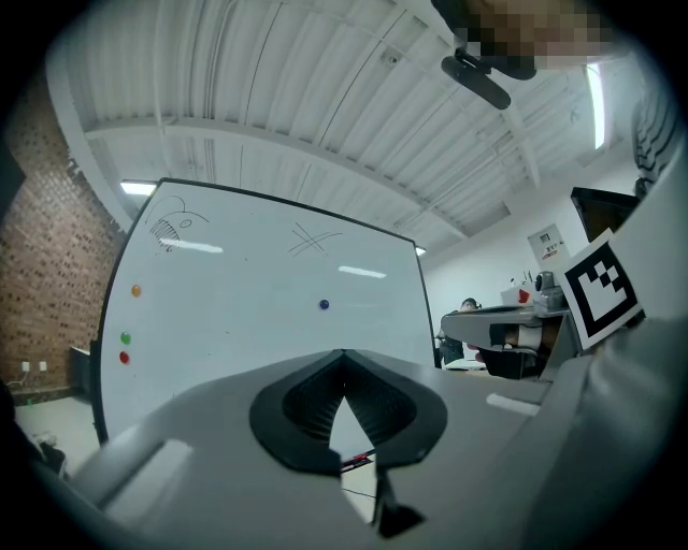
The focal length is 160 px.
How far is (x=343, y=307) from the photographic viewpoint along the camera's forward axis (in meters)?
0.521

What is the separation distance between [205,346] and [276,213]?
462mm

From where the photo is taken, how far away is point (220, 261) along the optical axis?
1.280 ft

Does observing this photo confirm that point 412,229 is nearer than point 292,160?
No

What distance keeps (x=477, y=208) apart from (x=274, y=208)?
3358 mm

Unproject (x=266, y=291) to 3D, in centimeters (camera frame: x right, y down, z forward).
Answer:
(-21.7, 5.3, 42.6)

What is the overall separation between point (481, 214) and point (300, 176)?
3210 millimetres

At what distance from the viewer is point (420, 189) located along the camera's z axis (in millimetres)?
2052

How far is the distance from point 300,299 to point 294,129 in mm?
1668

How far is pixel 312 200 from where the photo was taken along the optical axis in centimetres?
213.1

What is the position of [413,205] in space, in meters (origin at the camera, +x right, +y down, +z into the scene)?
(0.999, -0.972, 2.142)

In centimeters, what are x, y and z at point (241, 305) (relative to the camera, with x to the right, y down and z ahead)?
(-27.0, 8.6, 38.1)

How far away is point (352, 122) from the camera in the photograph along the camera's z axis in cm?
122.5

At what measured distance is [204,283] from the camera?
35.2 centimetres

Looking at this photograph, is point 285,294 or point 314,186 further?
point 314,186

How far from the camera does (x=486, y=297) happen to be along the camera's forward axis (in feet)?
8.577

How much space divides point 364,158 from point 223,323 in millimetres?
1993

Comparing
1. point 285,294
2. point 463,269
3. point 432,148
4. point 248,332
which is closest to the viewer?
point 248,332

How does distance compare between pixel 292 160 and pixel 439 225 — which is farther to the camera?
pixel 439 225

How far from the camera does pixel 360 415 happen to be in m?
0.084

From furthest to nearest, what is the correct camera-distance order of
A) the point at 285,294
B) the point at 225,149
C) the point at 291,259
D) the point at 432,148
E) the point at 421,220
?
the point at 421,220
the point at 432,148
the point at 225,149
the point at 291,259
the point at 285,294

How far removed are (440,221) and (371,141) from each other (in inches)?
71.49

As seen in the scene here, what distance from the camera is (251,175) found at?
1.592 metres
